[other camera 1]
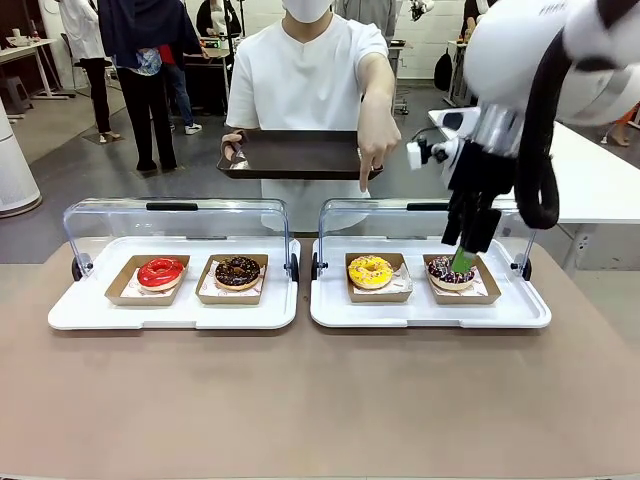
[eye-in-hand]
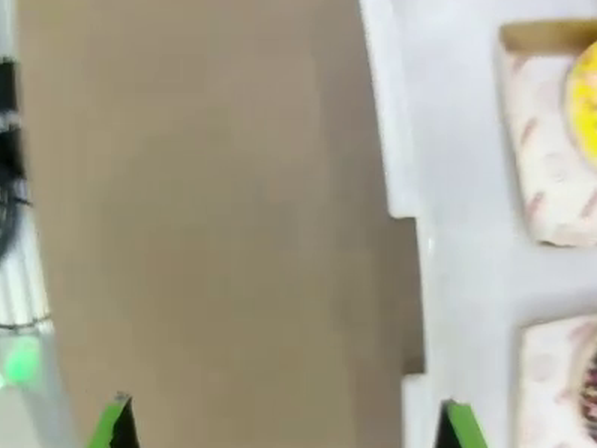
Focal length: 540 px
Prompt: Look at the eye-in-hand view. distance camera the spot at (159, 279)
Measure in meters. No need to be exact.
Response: Estimated at 0.36m.

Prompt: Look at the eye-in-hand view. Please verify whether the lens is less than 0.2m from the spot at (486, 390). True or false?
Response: False.

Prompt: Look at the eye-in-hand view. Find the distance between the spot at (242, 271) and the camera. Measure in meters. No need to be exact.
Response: About 0.35m from the camera.

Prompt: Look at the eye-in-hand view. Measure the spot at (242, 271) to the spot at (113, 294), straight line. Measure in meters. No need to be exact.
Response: Approximately 0.10m.

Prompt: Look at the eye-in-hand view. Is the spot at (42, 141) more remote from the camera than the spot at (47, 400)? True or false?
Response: False.

